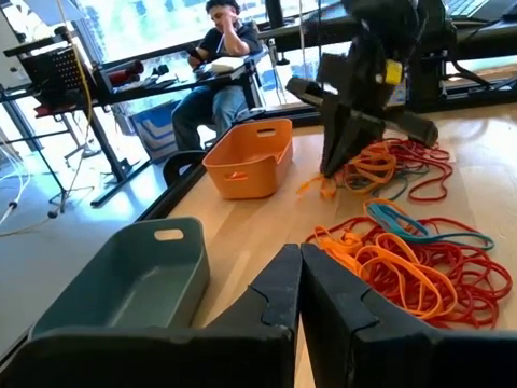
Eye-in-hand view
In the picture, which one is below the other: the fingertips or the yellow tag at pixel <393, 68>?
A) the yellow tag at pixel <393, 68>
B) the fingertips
B
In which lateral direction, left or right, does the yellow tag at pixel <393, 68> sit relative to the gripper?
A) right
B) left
A
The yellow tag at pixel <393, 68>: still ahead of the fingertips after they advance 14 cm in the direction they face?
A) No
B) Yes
B
